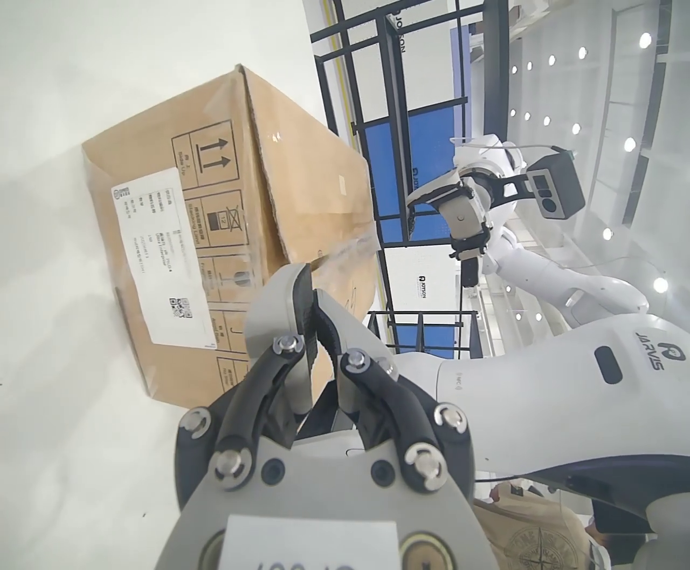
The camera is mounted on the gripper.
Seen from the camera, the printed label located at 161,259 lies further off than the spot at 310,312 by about 7 centimeters.
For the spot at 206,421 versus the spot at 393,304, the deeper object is the spot at 393,304.
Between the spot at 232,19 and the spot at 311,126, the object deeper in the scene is the spot at 232,19.
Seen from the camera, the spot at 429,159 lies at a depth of 274 centimeters.
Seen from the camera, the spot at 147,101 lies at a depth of 24 centimeters.
